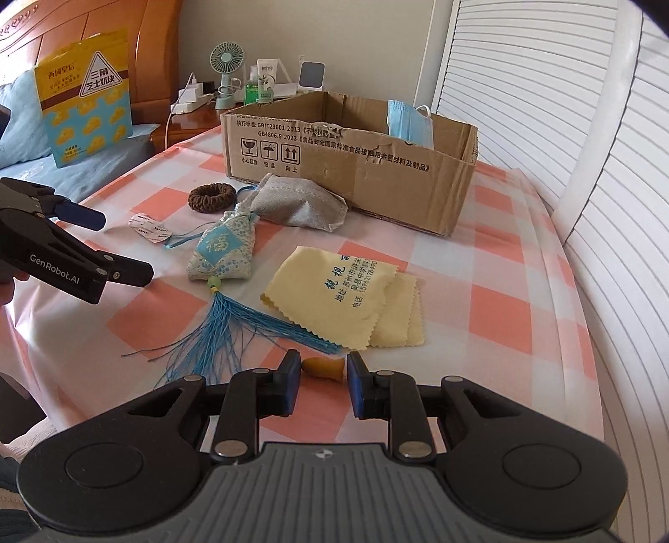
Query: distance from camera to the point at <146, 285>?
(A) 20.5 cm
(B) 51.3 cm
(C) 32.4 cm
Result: A
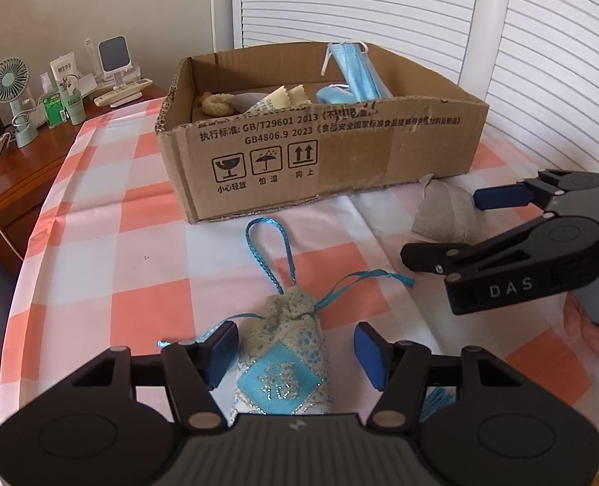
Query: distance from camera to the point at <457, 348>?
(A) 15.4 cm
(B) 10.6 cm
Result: A
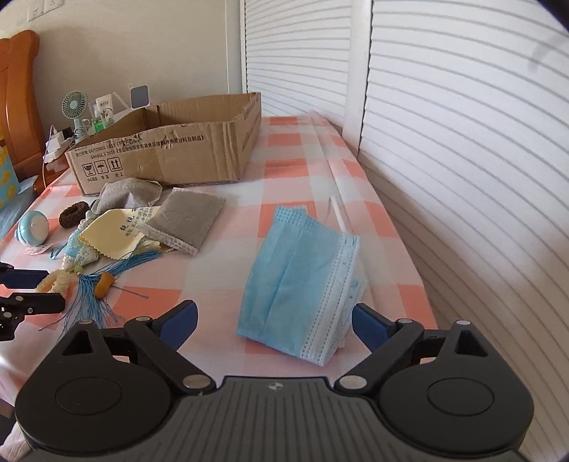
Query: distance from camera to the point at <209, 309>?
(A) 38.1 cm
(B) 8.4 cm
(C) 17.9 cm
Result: C
